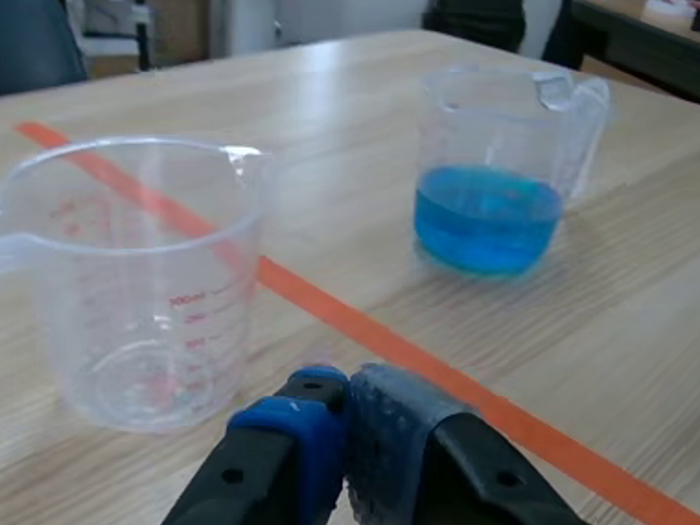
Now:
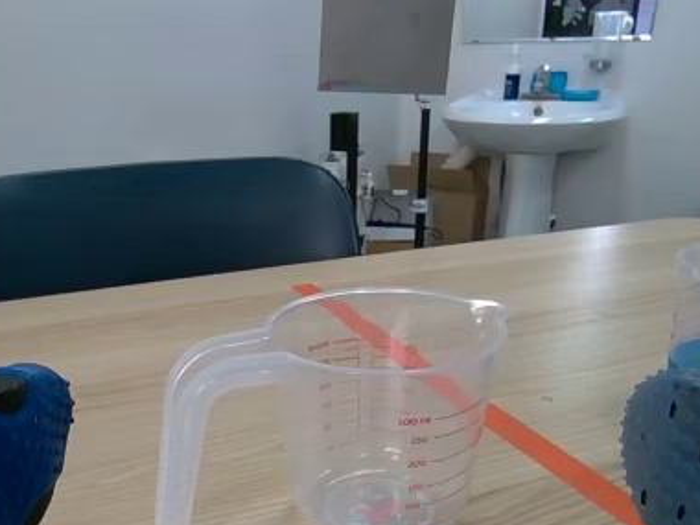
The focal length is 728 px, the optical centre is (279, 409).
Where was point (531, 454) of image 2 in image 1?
[300, 302]
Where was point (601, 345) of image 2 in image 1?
[350, 175]
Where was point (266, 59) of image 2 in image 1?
out of view
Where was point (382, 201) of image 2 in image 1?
[96, 9]
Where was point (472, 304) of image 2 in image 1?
[230, 153]
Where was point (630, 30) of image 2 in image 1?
out of view
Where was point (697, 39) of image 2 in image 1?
out of view
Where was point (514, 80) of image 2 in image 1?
out of view
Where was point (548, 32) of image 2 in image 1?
out of view
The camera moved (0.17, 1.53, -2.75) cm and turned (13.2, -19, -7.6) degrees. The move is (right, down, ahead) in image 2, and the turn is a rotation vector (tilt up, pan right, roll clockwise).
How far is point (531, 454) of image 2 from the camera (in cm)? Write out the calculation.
In image 1: (300, 302)
Lens distortion: small
Corrected for the turn = (300, 302) rotated by (-13.2, 19, 7.6) degrees = (556, 491)
Disparity in y = 491 - 454 = 37 px
Pixels from centre = 491 - 409 = 82 px
Depth = (focal length * move down - pixels from centre * move ahead) / disparity = (728 * 1.53 - 82 * (-2.75)) / 37 = (1113.84 - (-225.5)) / 37 = 1339.34 / 37 = 36.2 cm
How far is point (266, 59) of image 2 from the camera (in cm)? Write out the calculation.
In image 1: out of view, so can't triangulate
Depth by eye: about 167.0 cm
